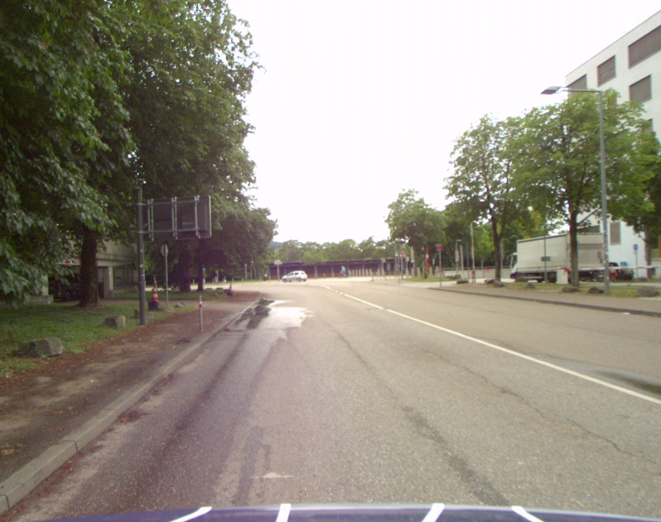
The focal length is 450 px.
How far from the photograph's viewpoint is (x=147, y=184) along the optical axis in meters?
17.2

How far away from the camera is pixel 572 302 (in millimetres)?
18214

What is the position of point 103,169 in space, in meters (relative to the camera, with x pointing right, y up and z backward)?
(-5.09, 2.02, -9.64)

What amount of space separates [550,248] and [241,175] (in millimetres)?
24933

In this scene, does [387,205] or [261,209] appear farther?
[387,205]

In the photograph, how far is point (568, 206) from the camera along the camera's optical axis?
1006 inches

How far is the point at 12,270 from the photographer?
21.3 ft

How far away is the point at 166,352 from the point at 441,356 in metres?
5.71

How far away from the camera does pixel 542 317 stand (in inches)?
593

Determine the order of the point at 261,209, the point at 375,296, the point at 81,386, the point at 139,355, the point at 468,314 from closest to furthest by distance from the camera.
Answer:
the point at 81,386
the point at 139,355
the point at 468,314
the point at 375,296
the point at 261,209

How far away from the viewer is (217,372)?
8.01 metres

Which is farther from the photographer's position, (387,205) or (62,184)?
(387,205)

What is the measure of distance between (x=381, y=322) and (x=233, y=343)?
5782mm

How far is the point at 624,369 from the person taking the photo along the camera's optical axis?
7.76 m

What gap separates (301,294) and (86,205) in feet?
90.1

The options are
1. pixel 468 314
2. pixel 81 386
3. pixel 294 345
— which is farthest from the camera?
pixel 468 314

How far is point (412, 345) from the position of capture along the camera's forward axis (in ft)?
34.5

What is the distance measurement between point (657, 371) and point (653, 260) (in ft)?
106

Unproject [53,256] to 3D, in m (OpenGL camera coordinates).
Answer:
(-5.16, 0.08, -7.88)

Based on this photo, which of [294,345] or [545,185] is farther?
[545,185]

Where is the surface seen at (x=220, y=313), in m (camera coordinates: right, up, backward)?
(-5.01, -2.33, -19.52)

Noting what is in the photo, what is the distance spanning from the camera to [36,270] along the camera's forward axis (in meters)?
7.44

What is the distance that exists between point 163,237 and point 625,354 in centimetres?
1209
